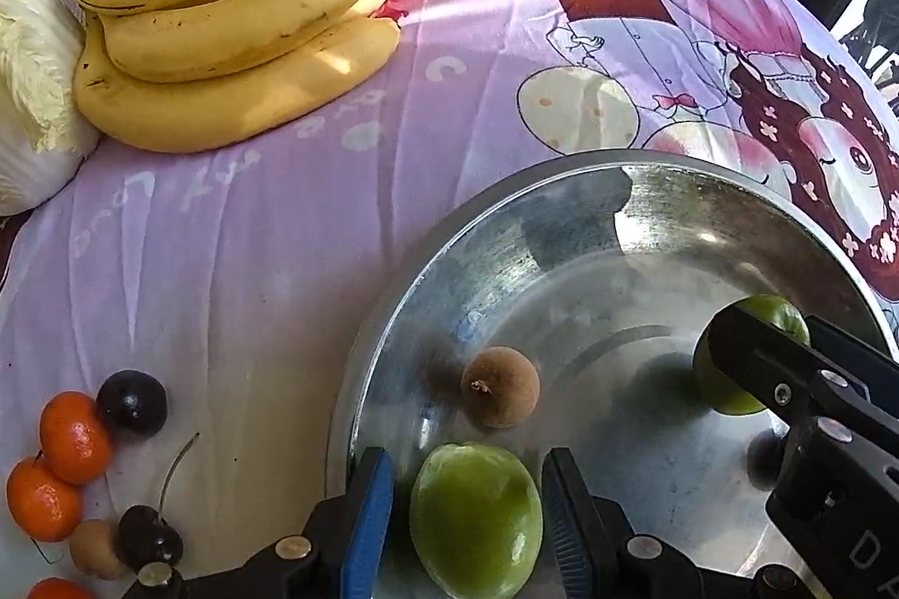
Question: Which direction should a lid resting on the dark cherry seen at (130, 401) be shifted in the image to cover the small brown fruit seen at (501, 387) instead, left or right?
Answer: Right

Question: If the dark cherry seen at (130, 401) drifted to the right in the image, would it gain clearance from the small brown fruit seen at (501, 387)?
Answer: No

